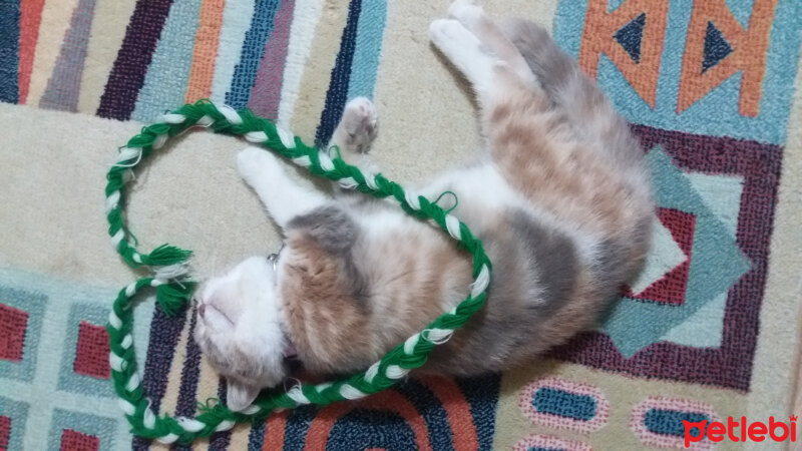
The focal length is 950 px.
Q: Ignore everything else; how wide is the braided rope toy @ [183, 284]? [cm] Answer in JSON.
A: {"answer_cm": 26.0}
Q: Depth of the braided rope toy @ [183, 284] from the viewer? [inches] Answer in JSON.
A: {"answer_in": 27.2}
